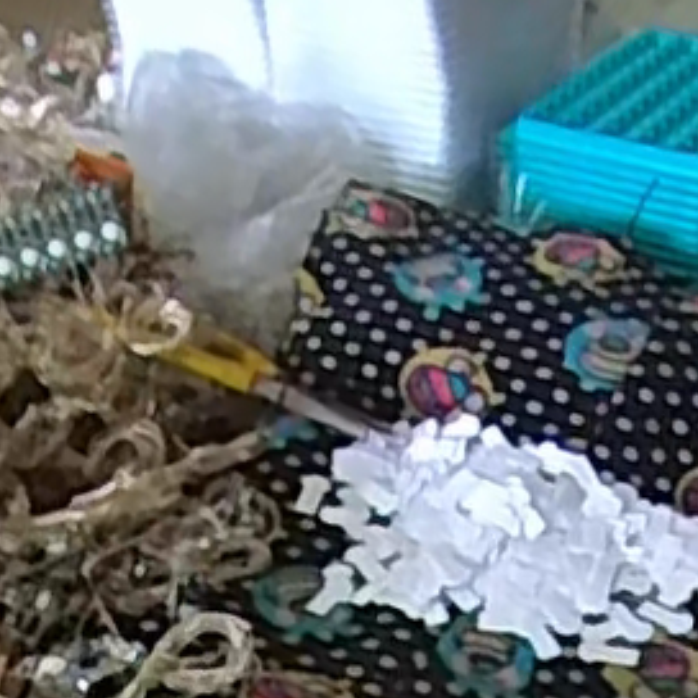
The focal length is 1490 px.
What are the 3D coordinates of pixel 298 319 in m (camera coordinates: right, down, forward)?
(-0.018, -0.011, 0.549)

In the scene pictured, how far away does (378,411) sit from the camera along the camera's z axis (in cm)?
52.5

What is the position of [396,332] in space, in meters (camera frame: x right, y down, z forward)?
(0.017, -0.006, 0.527)

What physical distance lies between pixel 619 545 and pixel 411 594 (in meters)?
0.07

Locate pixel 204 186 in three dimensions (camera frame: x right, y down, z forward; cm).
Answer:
(-5.8, -6.5, 60.8)

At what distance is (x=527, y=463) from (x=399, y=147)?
182mm

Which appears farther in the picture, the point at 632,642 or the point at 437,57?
the point at 437,57

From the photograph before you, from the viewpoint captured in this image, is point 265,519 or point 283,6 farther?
point 283,6

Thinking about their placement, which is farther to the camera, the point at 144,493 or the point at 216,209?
the point at 216,209

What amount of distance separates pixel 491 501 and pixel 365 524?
0.04 metres

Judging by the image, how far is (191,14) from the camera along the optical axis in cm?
66.4

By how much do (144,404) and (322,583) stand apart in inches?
4.12

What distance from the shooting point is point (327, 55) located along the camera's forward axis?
628 mm

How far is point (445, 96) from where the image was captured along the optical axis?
605 mm

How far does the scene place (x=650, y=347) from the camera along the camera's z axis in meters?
0.51

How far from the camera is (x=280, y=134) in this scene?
24.68 inches

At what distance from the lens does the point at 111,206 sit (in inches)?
20.33

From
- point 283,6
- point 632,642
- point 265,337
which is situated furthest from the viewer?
point 283,6

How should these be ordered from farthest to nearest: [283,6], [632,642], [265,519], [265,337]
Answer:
[283,6], [265,337], [265,519], [632,642]

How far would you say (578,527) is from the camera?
0.47 meters

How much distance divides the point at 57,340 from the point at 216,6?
0.21 meters

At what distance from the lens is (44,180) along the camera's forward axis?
546mm

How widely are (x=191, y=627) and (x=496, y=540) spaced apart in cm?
10.6
